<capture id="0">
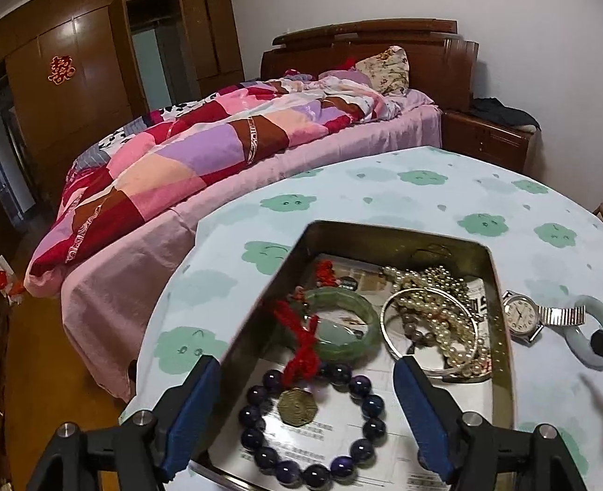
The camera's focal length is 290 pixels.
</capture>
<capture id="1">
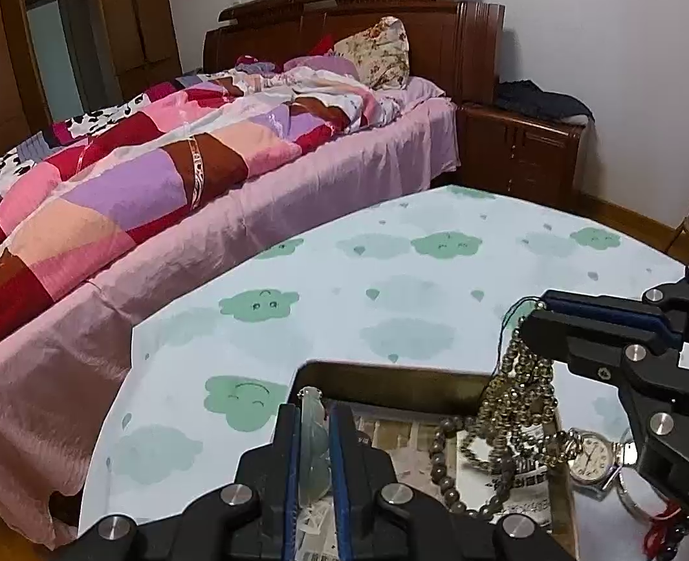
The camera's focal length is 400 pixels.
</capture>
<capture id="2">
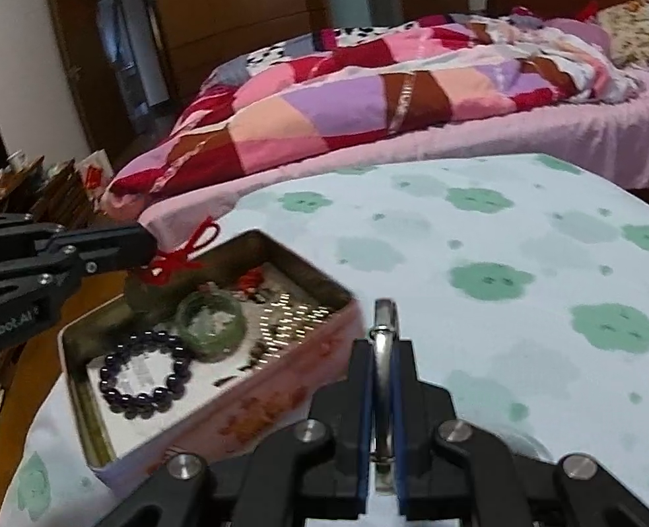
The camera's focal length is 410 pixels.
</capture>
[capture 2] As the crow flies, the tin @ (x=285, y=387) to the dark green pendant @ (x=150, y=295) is 9.5 cm.
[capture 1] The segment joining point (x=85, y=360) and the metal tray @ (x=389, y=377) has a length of 64.7 cm.
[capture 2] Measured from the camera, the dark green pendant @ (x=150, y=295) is 20.3 cm away.
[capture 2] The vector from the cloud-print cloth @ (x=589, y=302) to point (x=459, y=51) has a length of 117.9 cm.
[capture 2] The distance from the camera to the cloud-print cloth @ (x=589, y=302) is 25.0 cm.
